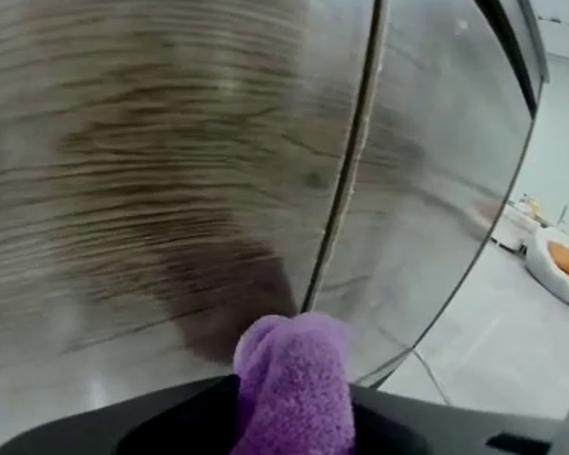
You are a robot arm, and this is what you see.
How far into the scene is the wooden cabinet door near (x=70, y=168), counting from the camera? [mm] roughly 44mm
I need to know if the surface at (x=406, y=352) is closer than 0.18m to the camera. no
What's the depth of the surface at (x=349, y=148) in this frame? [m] roughly 0.092m
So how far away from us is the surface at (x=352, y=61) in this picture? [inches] roughly 2.9in
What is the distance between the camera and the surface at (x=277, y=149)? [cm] roughly 7.5cm
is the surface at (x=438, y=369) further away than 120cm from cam no
